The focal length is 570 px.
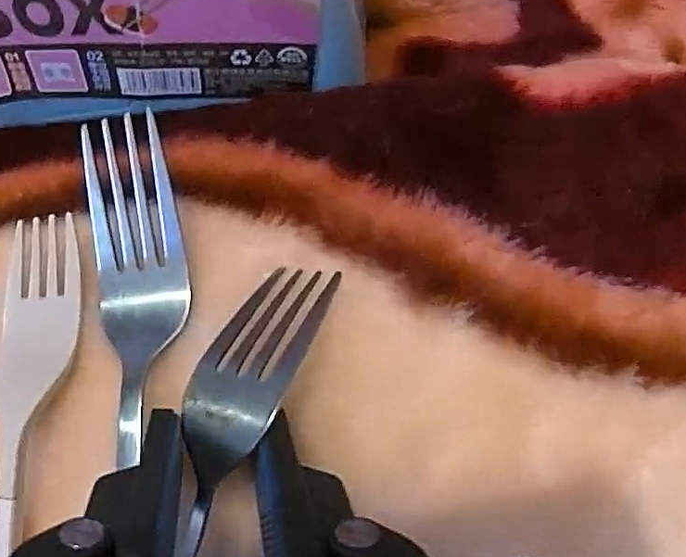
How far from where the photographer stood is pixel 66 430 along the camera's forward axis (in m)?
0.127

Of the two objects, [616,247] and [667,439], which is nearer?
[667,439]

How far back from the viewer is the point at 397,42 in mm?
195

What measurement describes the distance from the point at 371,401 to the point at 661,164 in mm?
104

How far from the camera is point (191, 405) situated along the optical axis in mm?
116

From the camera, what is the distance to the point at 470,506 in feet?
0.371

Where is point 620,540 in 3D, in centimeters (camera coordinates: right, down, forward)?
(6.4, 5.6, 10.5)

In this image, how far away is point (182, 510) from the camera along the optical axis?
0.112 metres

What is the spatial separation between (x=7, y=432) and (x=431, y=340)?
0.108m

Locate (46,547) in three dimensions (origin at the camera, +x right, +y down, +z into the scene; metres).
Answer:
(-0.040, 0.039, 0.066)

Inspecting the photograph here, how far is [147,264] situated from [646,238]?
131 millimetres

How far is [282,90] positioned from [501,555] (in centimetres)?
14.3

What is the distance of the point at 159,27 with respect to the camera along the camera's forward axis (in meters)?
0.143

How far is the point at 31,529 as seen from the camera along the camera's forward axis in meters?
0.116

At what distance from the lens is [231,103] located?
0.170 metres

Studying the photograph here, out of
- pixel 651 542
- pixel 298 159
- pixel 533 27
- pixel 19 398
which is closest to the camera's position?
pixel 651 542

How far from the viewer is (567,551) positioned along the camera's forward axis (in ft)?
0.349

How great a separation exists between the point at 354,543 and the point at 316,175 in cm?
10.0

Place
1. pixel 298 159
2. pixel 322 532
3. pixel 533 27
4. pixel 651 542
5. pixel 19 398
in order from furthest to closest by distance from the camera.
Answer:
1. pixel 533 27
2. pixel 298 159
3. pixel 19 398
4. pixel 651 542
5. pixel 322 532

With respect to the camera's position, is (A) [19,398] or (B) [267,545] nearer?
(B) [267,545]

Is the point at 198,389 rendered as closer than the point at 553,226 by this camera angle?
Yes

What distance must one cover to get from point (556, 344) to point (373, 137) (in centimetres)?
7.4

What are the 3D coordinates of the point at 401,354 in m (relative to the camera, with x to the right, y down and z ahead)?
(0.014, 0.017, 0.129)
